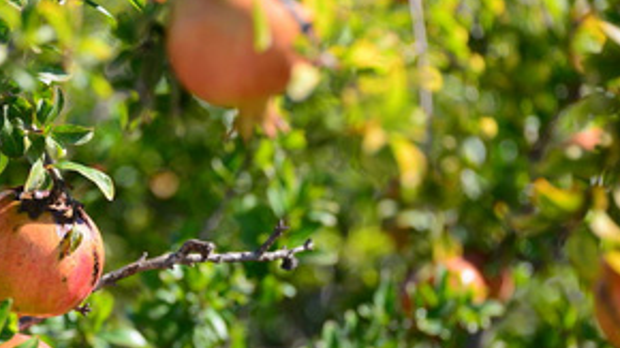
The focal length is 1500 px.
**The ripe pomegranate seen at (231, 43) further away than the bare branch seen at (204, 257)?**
no

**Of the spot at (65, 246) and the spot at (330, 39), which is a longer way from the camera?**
the spot at (65, 246)

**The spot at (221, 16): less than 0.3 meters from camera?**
no

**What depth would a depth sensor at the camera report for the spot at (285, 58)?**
approx. 0.781 meters

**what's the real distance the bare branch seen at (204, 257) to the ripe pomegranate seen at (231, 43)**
approx. 0.246 meters

